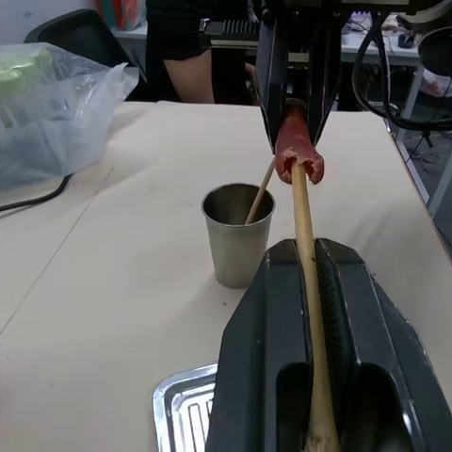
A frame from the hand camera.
The scene depth at the cup is 303 millimeters.
At full length, the cup measures close to 94 millimeters.
Measured across, the cup comes to 48 millimeters.
